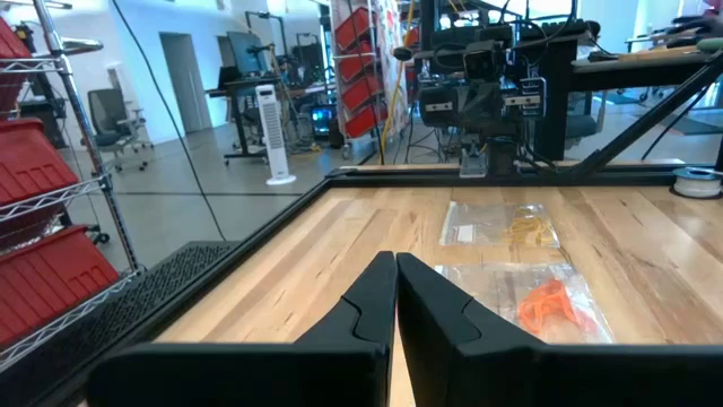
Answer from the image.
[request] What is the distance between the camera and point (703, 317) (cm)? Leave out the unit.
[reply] 30.8
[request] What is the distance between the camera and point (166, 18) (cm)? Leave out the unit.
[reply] 449.0
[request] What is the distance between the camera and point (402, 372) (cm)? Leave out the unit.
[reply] 28.9
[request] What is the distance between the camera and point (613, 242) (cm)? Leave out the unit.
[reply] 42.8
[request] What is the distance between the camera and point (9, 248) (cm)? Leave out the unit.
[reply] 100.0
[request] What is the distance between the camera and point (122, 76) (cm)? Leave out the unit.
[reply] 410.4
